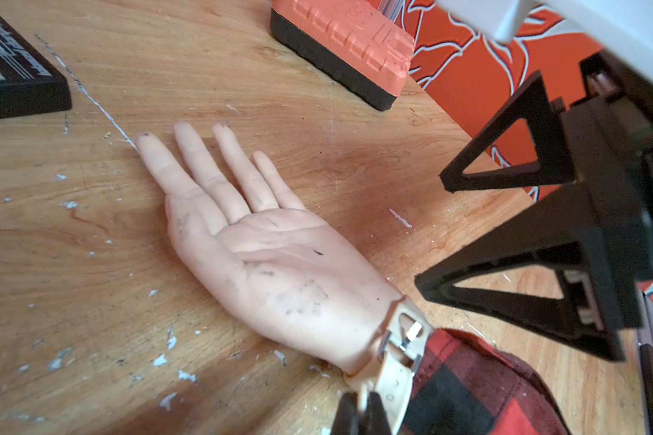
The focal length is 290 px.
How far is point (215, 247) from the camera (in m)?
0.134
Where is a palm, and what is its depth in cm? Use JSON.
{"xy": [272, 261], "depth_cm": 14.0}
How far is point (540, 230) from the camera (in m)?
0.098
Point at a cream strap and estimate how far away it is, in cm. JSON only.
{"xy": [402, 334], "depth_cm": 13.8}
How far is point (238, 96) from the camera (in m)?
0.268
